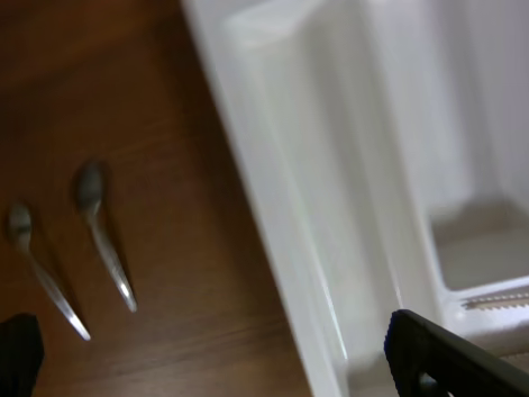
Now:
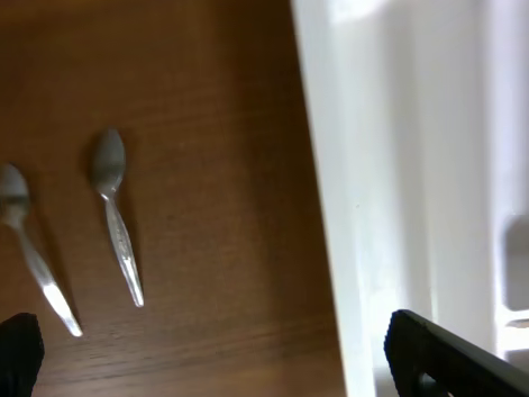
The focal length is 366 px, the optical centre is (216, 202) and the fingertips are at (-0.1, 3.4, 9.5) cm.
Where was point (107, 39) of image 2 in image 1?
[77, 92]
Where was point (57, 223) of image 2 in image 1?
[58, 245]
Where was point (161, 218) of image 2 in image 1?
[140, 233]
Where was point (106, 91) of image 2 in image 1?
[81, 133]
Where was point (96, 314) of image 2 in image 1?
[99, 320]
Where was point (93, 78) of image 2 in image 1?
[70, 124]
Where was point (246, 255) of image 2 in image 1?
[216, 260]
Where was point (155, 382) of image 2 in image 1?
[158, 377]
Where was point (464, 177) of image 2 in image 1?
[387, 173]
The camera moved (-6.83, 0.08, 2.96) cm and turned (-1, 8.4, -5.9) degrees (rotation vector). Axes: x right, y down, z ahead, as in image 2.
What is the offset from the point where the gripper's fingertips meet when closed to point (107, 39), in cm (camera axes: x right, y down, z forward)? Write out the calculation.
In image 1: (77, 92)
Lens distortion: small
Without the rotation = (77, 92) rotated by (1, -8.4, 5.9) degrees = (24, 60)
Disparity in x = 24 − 107 = -83 px
Pixels from centre = 24 − 216 = -192 px
Depth = (focal length × move right − pixels from centre × move ahead) / disparity = (366 × (-6.83) − (-192) × 2.96) / (-83) = (-2499.78 − (-568.32)) / (-83) = -1931.46 / (-83) = 23.3 cm
Right of the camera = (x − centre x) × depth / focal length = (107 − 216) × 23.3 / 366 = -6.9 cm
Down from the camera = (y − centre y) × depth / focal length = (39 − 202) × 23.3 / 366 = -10.4 cm
Offset = (right, down, depth) − fingertips = (-6.9, -10.4, 23.3) − (-0.1, 3.4, 9.5) = (-6.8, -13.8, 13.8) cm
Would the fingertips close on that exact spot? no
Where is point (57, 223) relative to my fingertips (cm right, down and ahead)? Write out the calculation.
In image 1: (58, 245)
Lens distortion: small
Without the rotation = (58, 245) rotated by (1, -8.4, 5.9) degrees = (-14, 221)
Disparity in x = -14 − 57 = -71 px
Pixels from centre = -14 − 216 = -230 px
Depth = (focal length × move right − pixels from centre × move ahead) / disparity = (366 × (-6.83) − (-230) × 2.96) / (-71) = (-2499.78 − (-680.8)) / (-71) = -1818.98 / (-71) = 25.6 cm
Right of the camera = (x − centre x) × depth / focal length = (57 − 216) × 25.6 / 366 = -11.1 cm
Down from the camera = (y − centre y) × depth / focal length = (223 − 202) × 25.6 / 366 = 1.5 cm
Offset = (right, down, depth) − fingertips = (-11.1, 1.5, 25.6) − (-0.1, 3.4, 9.5) = (-11.0, -1.9, 16.1) cm
Would the fingertips close on that exact spot? no
